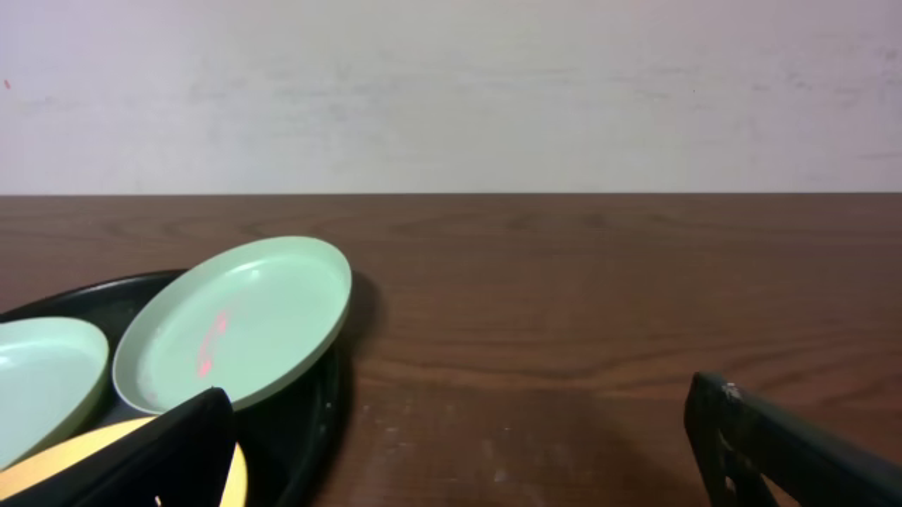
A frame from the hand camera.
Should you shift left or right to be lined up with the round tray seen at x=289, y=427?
left
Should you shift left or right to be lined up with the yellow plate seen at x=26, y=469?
left
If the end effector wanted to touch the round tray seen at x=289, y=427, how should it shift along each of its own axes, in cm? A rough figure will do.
left 10 cm, down 15 cm and forward 15 cm
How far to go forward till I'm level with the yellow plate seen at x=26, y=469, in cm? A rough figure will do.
11 cm
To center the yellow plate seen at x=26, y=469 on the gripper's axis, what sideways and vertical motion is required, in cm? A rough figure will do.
left 24 cm and down 15 cm
